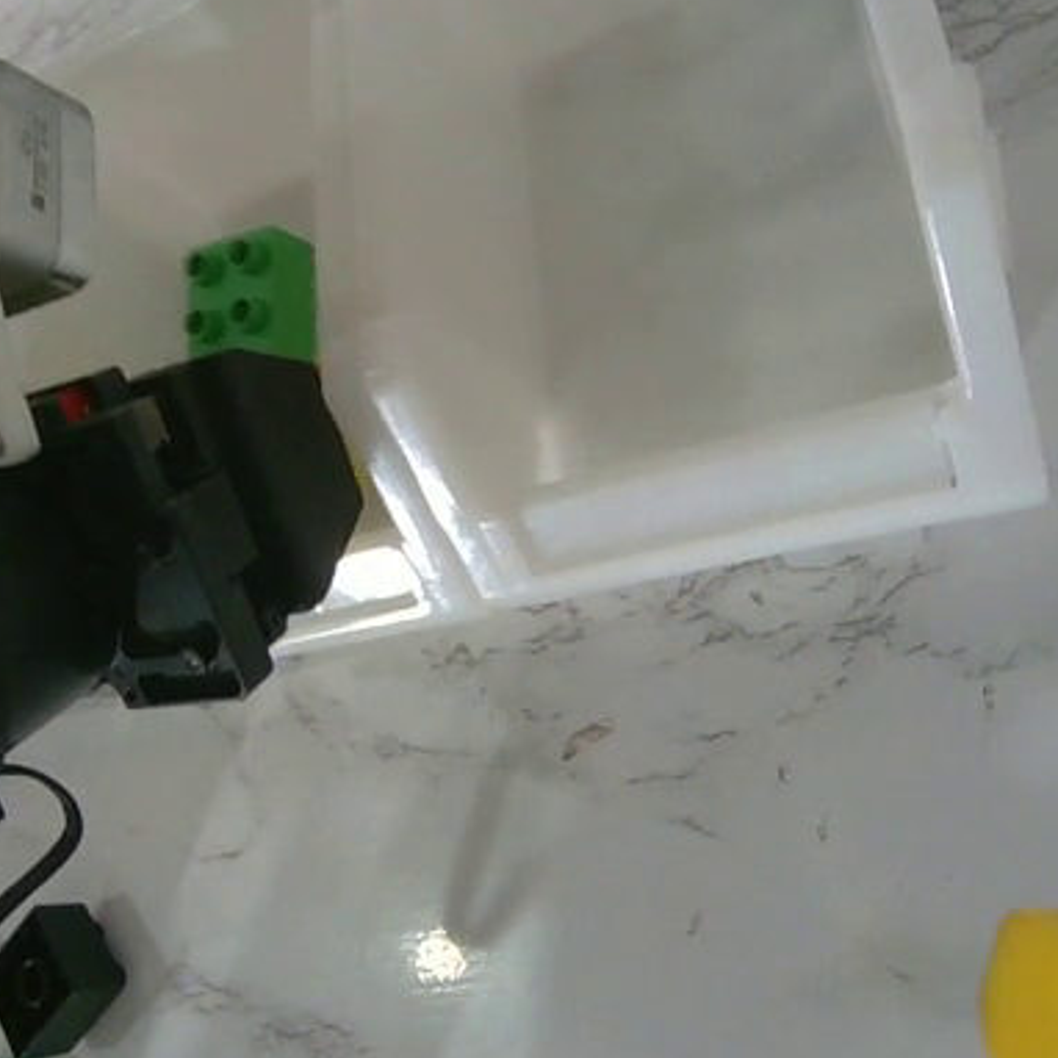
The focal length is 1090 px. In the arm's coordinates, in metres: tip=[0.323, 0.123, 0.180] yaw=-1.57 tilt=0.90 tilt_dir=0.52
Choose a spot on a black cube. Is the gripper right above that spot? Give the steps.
Black cube: at (51, 981)
Spot straight below the gripper: (869, 928)
Offset right in the image ≈ -0.224 m
Offset up in the image ≈ -0.019 m
Image right, in the arm's axes = (cos(yaw), sin(yaw)) = (cos(-1.57), sin(-1.57)) = (0.001, -1.000)
Image up, in the arm's axes = (-sin(yaw), cos(yaw)) = (1.000, 0.001)
Move = offset right × image right + offset up × image up = -0.224 × (0.001, -1.000) + (-0.019) × (1.000, 0.001) = (-0.019, 0.224) m
New position = tip + move = (0.323, 0.123) + (-0.019, 0.224) = (0.304, 0.347) m
Length of the move = √((-0.019)² + 0.224²) = 0.225 m
Lined up (within 0.02 m)? 0.225 ≥ 0.02, so no
